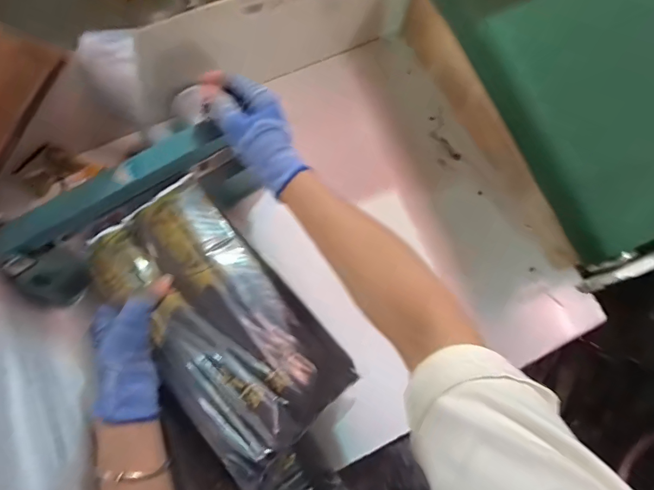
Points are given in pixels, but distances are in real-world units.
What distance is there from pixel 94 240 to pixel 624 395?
3.538ft

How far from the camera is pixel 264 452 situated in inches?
14.46

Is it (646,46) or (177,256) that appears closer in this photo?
(177,256)

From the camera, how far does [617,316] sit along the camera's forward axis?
3.045ft

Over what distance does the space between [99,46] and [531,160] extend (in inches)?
18.84

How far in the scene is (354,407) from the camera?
47.1 centimetres

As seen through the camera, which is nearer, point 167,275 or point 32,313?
point 167,275

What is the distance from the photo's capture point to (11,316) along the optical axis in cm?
44.0

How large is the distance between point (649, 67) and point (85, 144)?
76.5 centimetres

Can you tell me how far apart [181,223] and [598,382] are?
0.98 metres

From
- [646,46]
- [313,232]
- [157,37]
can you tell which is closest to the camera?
[313,232]

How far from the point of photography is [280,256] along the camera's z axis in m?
0.50

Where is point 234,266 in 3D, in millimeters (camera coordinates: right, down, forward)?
(-94, 22, 417)

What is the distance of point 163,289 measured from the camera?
0.40 m

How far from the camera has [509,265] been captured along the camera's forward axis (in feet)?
1.71

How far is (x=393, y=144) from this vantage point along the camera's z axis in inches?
23.37

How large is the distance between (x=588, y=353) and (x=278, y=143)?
3.045 feet

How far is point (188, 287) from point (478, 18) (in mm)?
422

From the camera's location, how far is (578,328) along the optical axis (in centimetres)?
48.6

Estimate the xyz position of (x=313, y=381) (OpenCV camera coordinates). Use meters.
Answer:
(-0.013, 0.131, 0.395)

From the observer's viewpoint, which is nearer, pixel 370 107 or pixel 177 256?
pixel 177 256

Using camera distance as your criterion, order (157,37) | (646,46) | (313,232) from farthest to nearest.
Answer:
(646,46), (157,37), (313,232)

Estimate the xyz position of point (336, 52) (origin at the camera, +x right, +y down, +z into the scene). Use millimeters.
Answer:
(14, -280, 581)
